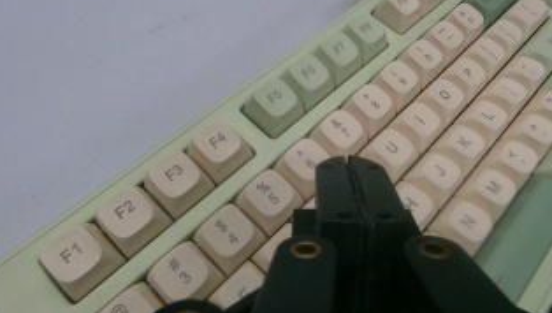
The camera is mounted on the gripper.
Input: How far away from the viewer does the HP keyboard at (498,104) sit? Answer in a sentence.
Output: The HP keyboard at (498,104) is at a depth of 0.158 meters.
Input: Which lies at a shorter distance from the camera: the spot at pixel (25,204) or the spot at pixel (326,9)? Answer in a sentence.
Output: Between the spot at pixel (25,204) and the spot at pixel (326,9), the one closer to the camera is the spot at pixel (25,204).
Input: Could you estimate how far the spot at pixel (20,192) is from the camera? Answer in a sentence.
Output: Measured from the camera, the spot at pixel (20,192) is 0.173 meters away.
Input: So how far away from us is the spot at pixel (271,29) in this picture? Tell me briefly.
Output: The depth of the spot at pixel (271,29) is 0.225 meters.
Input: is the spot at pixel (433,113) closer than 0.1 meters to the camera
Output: No.
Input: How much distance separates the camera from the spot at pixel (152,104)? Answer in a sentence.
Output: The camera's distance to the spot at pixel (152,104) comes out to 0.197 meters.
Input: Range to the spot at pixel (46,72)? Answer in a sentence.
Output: The estimated depth of the spot at pixel (46,72) from the camera is 0.209 meters.
